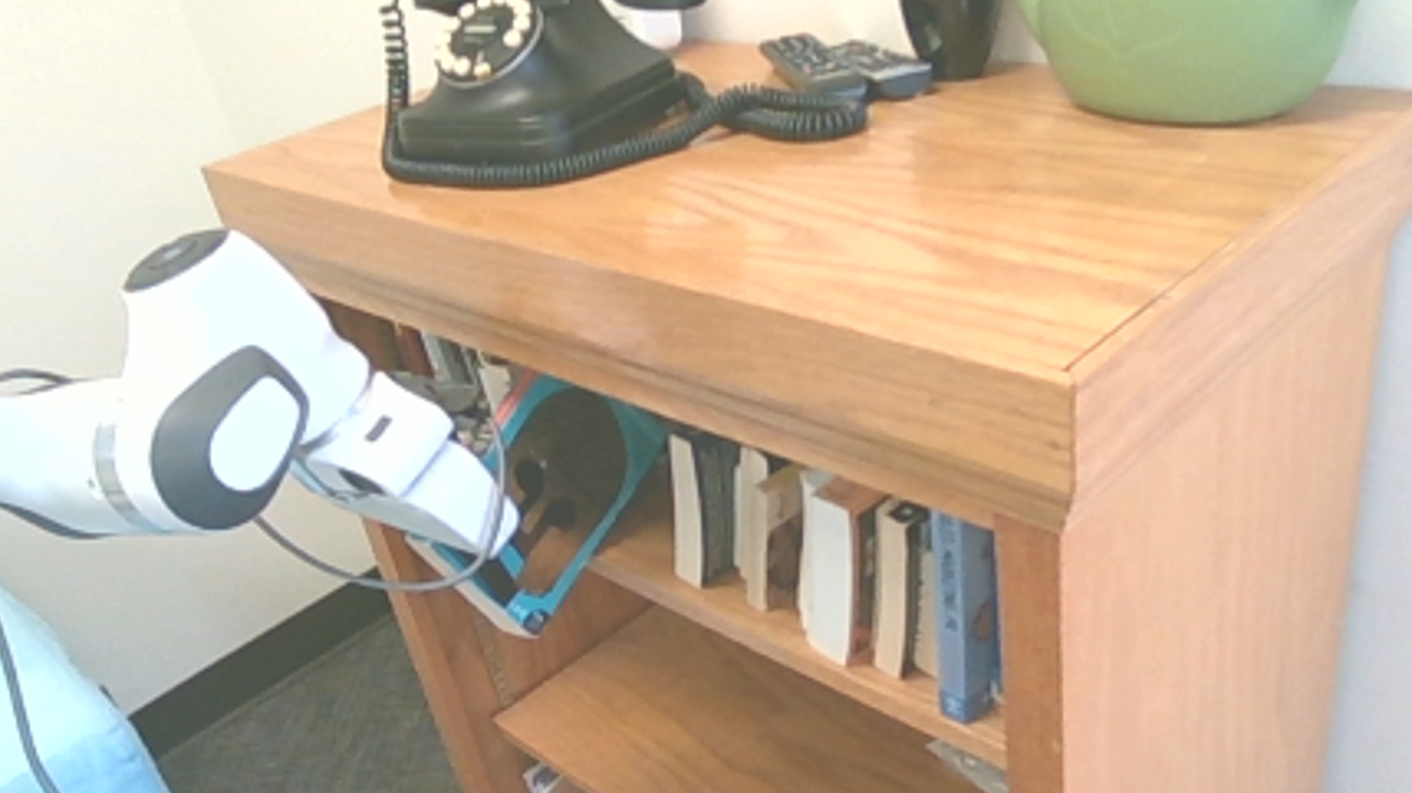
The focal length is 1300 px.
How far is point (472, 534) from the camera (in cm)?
83.0
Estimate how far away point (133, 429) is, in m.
0.707
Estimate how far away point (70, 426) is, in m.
0.740
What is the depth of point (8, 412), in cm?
74.2
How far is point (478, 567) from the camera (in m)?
0.938
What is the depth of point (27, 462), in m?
0.748
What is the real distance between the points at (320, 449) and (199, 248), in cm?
14.0
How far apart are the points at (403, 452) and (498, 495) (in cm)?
7.0
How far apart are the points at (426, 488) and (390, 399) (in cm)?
6.4
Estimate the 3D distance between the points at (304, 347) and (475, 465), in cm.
12.6
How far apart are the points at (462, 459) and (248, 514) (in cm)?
13.8
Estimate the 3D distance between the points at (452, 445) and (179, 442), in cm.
17.3
